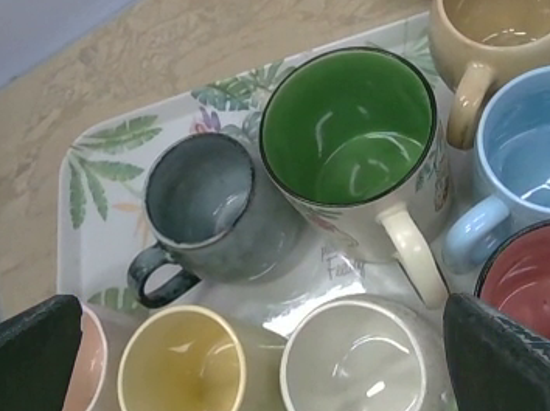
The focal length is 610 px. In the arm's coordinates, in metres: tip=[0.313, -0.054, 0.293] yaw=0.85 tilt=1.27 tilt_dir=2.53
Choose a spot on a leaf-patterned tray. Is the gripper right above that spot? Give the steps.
Leaf-patterned tray: at (100, 162)
Spot straight below the gripper: (424, 409)
Gap right in the image ≈ -0.264 m
Gap up in the image ≈ 0.219 m
Image right, in the arm's axes = (cos(yaw), sin(yaw)) = (cos(0.85), sin(0.85)) = (0.660, 0.751)
Image up, in the arm's axes = (-sin(yaw), cos(yaw)) = (-0.751, 0.660)
Move = gap right · image right + gap up · image up = -0.264 · (0.660, 0.751) + 0.219 · (-0.751, 0.660) = (-0.339, -0.054) m
Target = tip + move = (0.313, -0.054) + (-0.339, -0.054) = (-0.026, -0.108) m
Distance to move = √((-0.339)² + (-0.054)²) = 0.343 m
Lined up (within 0.02 m)? 0.343 ≥ 0.02, so no
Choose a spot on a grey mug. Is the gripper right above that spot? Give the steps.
Grey mug: at (210, 202)
Spot straight below the gripper: (424, 409)
Gap right in the image ≈ -0.136 m
Gap up in the image ≈ 0.148 m
Image right, in the arm's axes = (cos(yaw), sin(yaw)) = (cos(0.85), sin(0.85)) = (0.660, 0.751)
Image up, in the arm's axes = (-sin(yaw), cos(yaw)) = (-0.751, 0.660)
Move = gap right · image right + gap up · image up = -0.136 · (0.660, 0.751) + 0.148 · (-0.751, 0.660) = (-0.201, -0.004) m
Target = tip + move = (0.313, -0.054) + (-0.201, -0.004) = (0.112, -0.058) m
Distance to move = √((-0.201)² + (-0.004)²) = 0.201 m
Lined up (within 0.02 m)? 0.201 ≥ 0.02, so no
